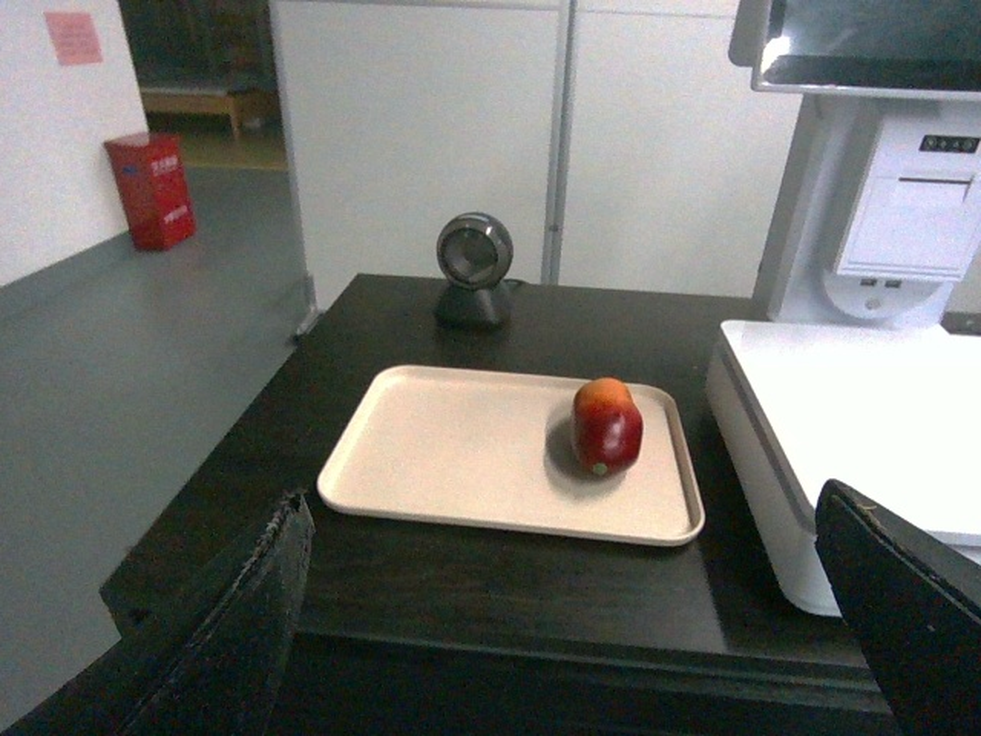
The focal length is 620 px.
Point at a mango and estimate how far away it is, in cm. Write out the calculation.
Pixel: (607, 425)
Edges: (572, 427), (643, 427)
Size in pixels = 643 − 572 = 71 px
True size ≈ 5.7 cm
Depth = focal length × true size ÷ size in pixels = 620 × 5.7 ÷ 71 = 49.8 cm
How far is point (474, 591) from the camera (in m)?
0.413
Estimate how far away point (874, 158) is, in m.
0.544
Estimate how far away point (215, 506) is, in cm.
47.1
